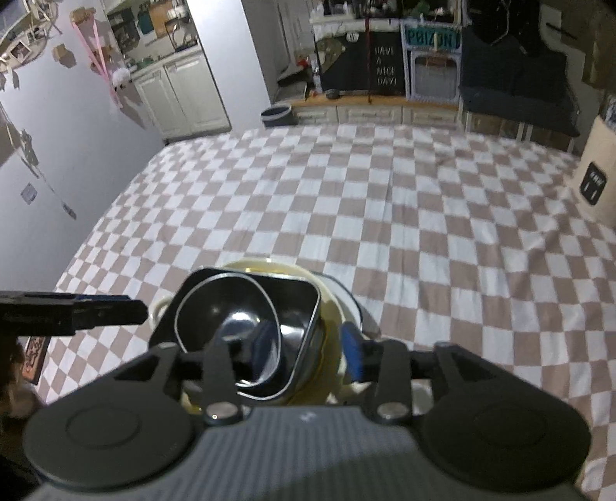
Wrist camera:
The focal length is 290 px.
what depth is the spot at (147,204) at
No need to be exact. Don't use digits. twenty inches
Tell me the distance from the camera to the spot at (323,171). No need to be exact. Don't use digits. eighteen inches
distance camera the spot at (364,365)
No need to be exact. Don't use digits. three inches
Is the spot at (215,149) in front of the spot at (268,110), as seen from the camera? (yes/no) yes
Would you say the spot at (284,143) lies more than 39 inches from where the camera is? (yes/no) no
